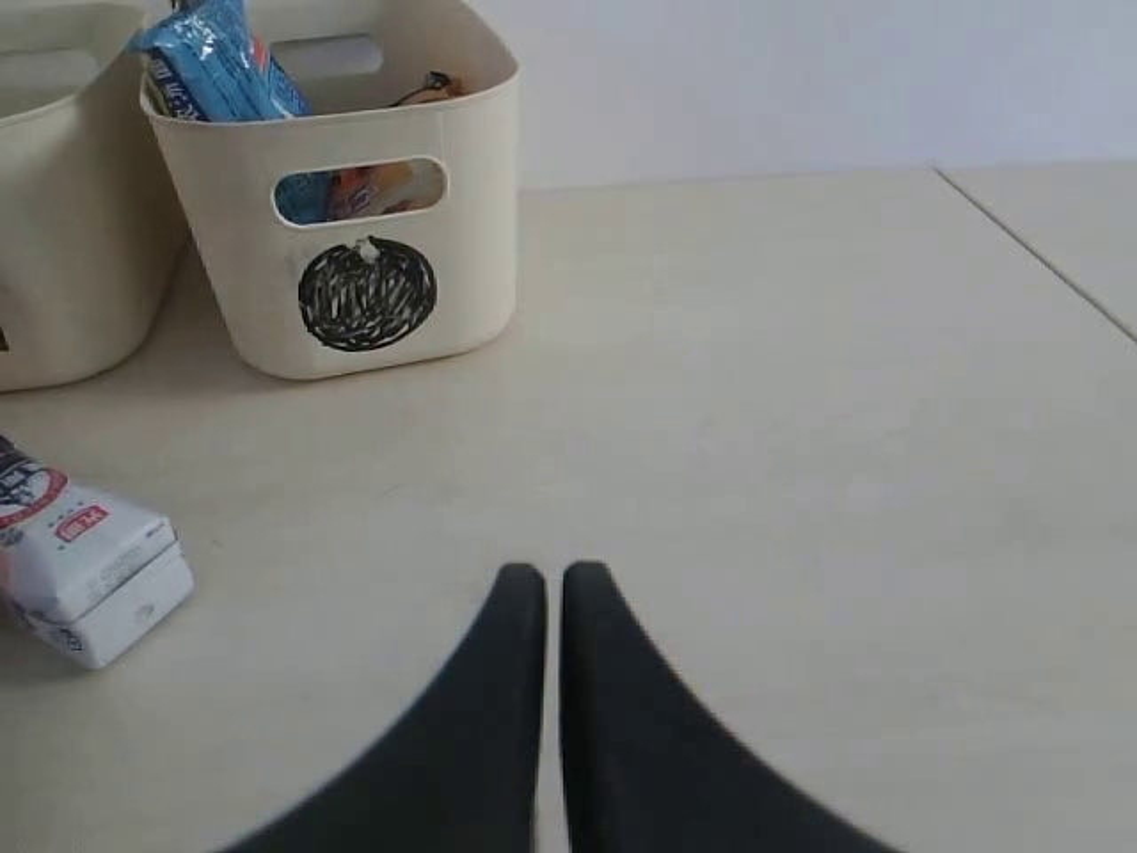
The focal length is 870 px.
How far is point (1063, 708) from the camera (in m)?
0.304
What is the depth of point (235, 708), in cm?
31.0
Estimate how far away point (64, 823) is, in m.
0.277
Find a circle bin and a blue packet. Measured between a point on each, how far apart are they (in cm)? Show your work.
Circle bin: pixel (455, 244), depth ~ 43.7 cm
Blue packet: pixel (210, 71), depth ~ 41.7 cm
Difference in the image plane ~ 13.7 cm
Depth difference = 43.7 - 41.7 = 2.0 cm
Straight-line distance = sqrt(difference in the image plane**2 + depth difference**2) = sqrt(13.7**2 + 2.0**2) = 13.8 cm
